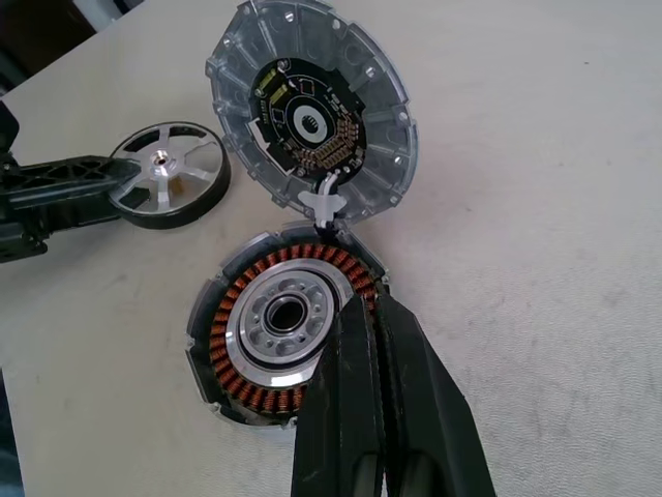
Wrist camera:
Work out how far pixel (114,430) is from the camera's viewpoint. Tell me briefly. Looking through the camera, pixel (114,430) is about 19.3 centimeters away.
Checking: how far is pixel (18,196) from my camera right now? Answer in a sentence. Relative to the camera, pixel (18,196) sits at a depth of 22.8 centimeters.
whats closer to the camera pixel (147,138) or pixel (594,170)
Answer in a sentence. Of pixel (147,138) and pixel (594,170), the lower depth value goes to pixel (594,170).
Along the camera's viewing axis, how much farther is pixel (56,403) than pixel (362,32)? Answer in a sentence. Behind pixel (362,32), at a greater camera distance, sits pixel (56,403), by 9.6 centimeters.
